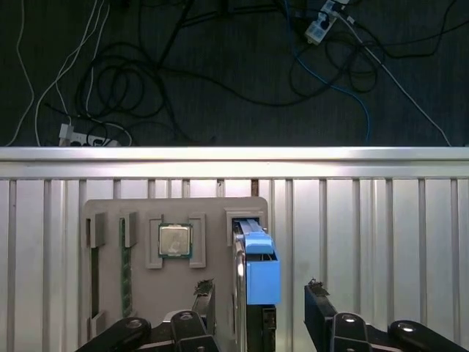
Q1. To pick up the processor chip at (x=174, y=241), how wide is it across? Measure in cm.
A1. 3 cm

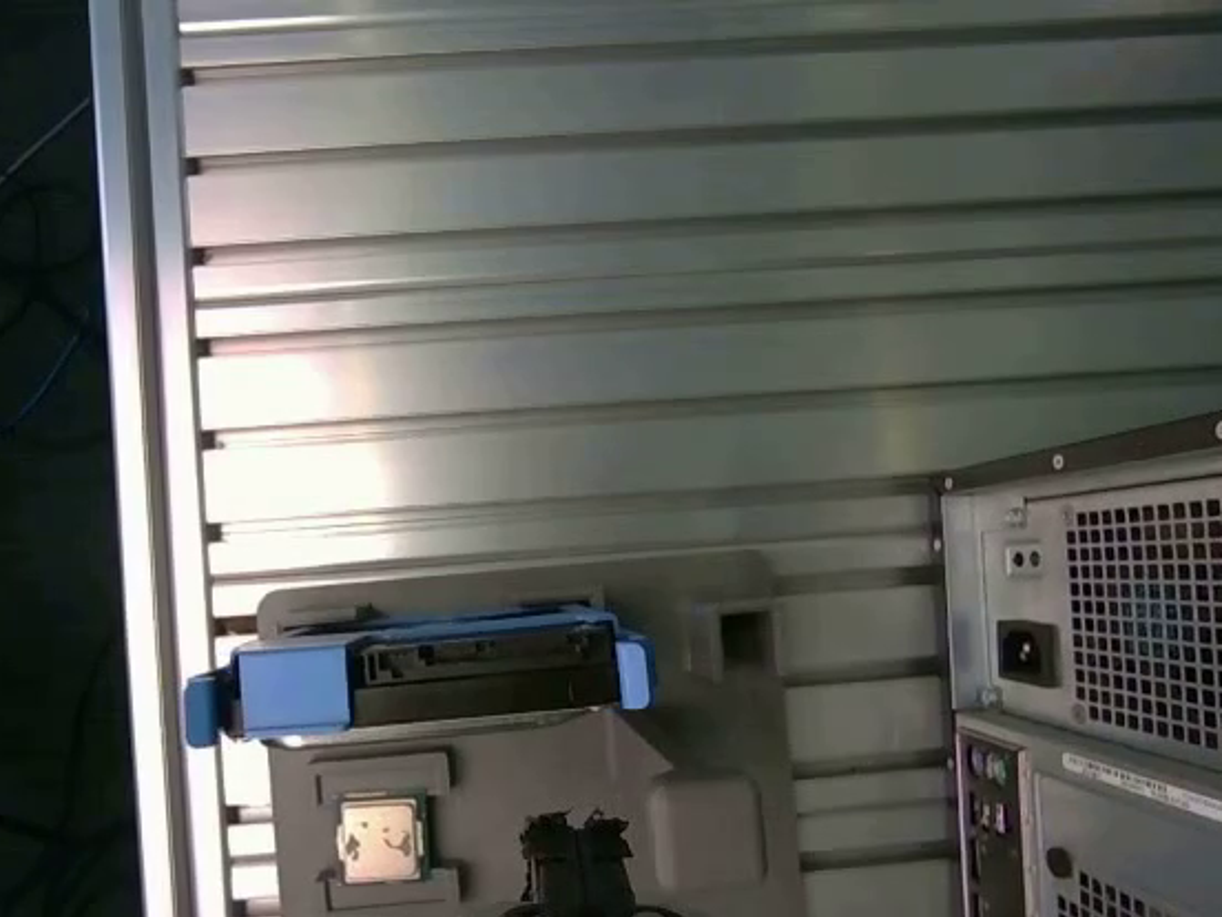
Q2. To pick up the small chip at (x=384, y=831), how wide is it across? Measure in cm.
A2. 3 cm

